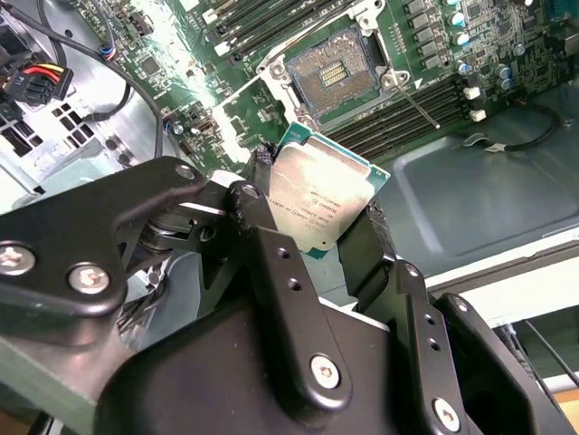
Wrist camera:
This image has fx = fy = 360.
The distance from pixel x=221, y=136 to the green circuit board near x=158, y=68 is 7 cm.
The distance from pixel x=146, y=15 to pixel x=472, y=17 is 23 cm.
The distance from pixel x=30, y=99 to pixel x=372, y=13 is 23 cm.
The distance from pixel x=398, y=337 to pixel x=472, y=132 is 25 cm.
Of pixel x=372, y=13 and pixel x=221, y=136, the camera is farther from pixel x=221, y=136.
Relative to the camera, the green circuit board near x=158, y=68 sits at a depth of 28 cm.
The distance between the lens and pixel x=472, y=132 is 29 cm.
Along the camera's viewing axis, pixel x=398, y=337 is 9 cm out.
